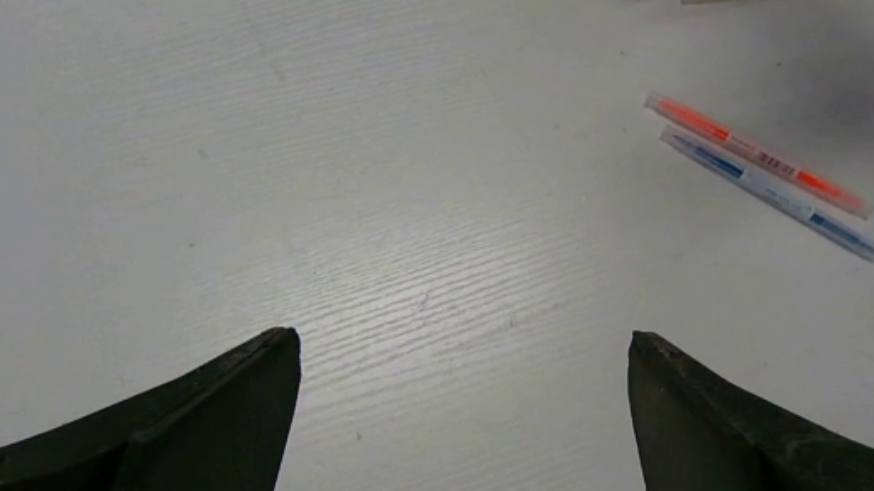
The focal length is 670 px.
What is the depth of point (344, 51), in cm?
38.9
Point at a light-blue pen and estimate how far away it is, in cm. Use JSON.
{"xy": [764, 188], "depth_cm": 39.8}
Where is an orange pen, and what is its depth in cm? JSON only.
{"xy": [660, 104], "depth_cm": 40.7}
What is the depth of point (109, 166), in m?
0.35
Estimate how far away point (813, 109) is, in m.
0.42
